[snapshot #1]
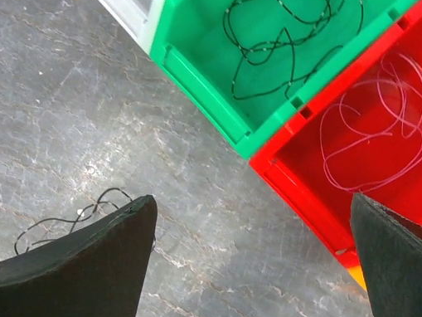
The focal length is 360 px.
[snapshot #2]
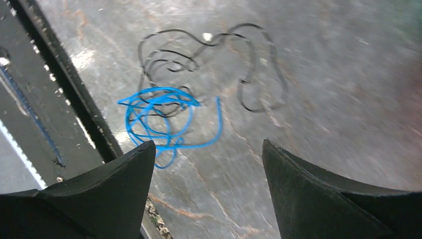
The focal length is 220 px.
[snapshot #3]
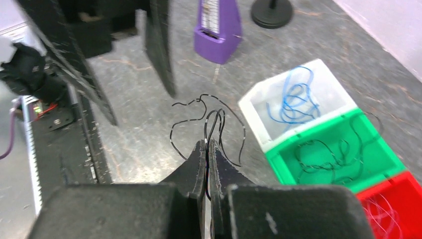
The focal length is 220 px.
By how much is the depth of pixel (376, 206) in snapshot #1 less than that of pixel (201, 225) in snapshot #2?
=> 151mm.
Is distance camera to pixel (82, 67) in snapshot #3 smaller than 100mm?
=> No.
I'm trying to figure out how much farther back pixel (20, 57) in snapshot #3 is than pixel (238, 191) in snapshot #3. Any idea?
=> 379mm.
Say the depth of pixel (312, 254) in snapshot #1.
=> 316mm.
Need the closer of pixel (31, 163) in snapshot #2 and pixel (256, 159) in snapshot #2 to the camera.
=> Pixel (256, 159) in snapshot #2.
